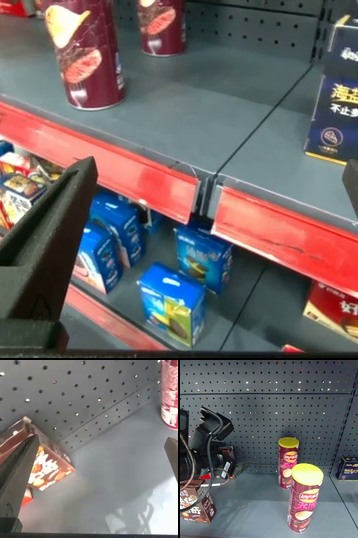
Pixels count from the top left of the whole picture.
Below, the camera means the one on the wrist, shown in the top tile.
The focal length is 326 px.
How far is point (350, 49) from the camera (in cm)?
23.4
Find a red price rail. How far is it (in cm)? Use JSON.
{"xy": [281, 231], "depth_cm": 25.3}
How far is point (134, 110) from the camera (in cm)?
35.7
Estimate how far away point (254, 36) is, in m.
0.492
